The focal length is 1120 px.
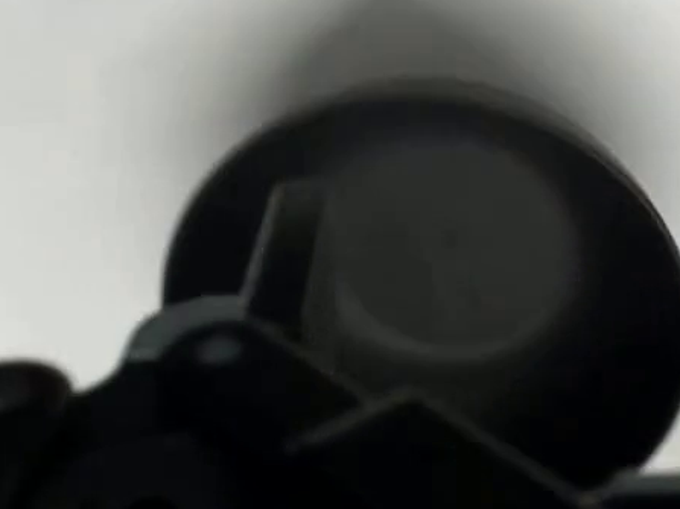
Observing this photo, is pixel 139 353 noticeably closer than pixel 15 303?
Yes

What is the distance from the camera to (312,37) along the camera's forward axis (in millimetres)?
405

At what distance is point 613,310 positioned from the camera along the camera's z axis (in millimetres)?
381

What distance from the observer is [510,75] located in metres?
0.392

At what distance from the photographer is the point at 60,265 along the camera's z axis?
46.2 cm

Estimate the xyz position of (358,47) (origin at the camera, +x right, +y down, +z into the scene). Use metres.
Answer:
(0.007, -0.075, 0.403)

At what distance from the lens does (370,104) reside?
346 mm

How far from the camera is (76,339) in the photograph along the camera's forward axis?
0.475 meters

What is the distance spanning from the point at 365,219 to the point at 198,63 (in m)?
0.084

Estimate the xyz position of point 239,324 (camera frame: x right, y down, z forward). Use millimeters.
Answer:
(-10, 7, 116)

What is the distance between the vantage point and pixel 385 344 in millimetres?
435

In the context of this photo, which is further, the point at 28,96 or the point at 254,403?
the point at 28,96

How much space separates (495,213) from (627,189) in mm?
80

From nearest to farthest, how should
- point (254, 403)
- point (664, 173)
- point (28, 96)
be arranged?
point (254, 403), point (664, 173), point (28, 96)

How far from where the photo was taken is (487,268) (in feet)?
1.358

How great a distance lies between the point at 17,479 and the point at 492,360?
33.9 cm

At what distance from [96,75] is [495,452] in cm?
36.1

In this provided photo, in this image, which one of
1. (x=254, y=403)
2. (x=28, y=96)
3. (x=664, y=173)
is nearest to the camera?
(x=254, y=403)

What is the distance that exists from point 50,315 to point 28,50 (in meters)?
0.109

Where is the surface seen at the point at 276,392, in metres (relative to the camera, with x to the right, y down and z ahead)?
(-0.006, 0.013, 0.107)

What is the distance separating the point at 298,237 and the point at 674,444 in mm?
333

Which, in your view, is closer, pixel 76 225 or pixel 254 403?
pixel 254 403

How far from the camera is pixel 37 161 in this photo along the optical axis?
44.5 centimetres
